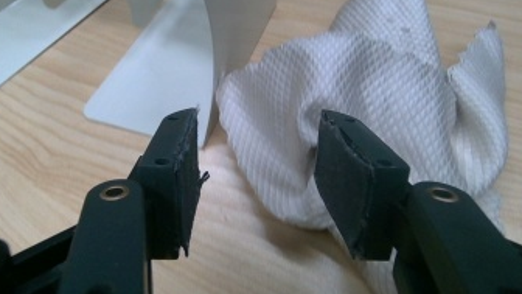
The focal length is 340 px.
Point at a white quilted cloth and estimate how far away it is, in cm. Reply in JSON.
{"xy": [362, 70], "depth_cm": 14.3}
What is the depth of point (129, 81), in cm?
22.2
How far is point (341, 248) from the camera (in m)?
0.144
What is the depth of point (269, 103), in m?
0.160
